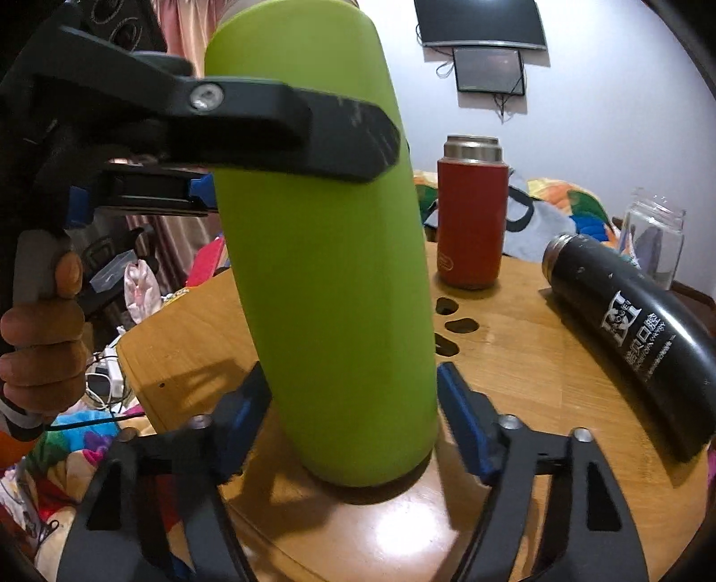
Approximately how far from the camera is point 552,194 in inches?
26.11

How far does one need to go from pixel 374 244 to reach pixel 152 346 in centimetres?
24.1

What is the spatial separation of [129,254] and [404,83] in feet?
6.204

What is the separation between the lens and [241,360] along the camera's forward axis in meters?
0.181

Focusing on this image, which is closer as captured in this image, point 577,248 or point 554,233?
point 577,248

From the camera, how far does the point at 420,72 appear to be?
1.260 m

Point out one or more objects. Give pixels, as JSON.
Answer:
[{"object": "clear jar", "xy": [656, 242]}, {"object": "black bottle", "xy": [636, 340]}]

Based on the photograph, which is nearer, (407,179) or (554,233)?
(407,179)

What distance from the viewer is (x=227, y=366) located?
17.6 centimetres

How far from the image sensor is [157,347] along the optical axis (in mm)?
202

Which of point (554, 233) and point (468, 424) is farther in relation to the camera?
point (554, 233)

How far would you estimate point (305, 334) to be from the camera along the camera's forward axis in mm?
68

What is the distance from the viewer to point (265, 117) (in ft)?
0.128

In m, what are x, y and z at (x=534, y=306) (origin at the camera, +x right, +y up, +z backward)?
(0.153, -0.008, -0.196)

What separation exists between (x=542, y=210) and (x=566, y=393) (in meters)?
0.469

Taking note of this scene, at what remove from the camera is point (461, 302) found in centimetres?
21.3

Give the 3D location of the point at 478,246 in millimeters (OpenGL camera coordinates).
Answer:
(102, 41, -204)

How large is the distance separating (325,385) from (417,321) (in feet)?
0.105
